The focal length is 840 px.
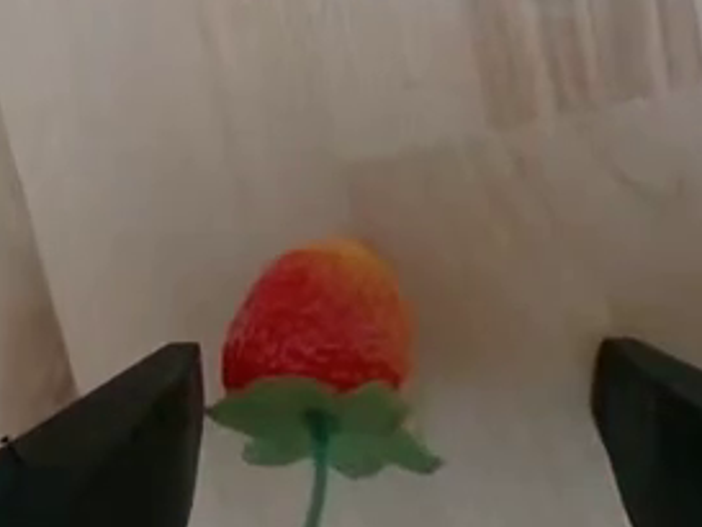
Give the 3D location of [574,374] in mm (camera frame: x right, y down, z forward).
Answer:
(29, 14, 110)

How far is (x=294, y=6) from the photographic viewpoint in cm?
10.6

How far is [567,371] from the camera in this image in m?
0.110

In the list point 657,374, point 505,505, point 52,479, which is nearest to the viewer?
point 52,479

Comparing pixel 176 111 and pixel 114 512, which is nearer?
pixel 114 512

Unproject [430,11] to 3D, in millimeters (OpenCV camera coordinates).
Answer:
(10, -32, 104)

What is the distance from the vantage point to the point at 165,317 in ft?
0.384

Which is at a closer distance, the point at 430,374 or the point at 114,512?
the point at 114,512

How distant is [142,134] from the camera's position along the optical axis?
11.2 cm

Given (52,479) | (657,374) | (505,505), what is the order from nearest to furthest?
(52,479), (657,374), (505,505)

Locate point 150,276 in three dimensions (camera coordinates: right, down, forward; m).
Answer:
(-0.028, 0.002, 0.116)

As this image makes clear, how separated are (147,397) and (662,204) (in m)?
0.066

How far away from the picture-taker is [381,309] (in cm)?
10.3

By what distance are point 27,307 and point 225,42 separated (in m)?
0.049

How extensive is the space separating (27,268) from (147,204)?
0.070ft

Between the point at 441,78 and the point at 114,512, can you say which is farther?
the point at 441,78

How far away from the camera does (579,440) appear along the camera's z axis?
0.111 m

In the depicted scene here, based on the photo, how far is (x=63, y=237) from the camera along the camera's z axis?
0.384 feet

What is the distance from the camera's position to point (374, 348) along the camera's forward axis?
0.100 m

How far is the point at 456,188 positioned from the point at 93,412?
0.053 m

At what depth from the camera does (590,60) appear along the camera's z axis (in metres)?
0.102

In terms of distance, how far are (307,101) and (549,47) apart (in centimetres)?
3.1

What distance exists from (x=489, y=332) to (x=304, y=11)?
0.159ft
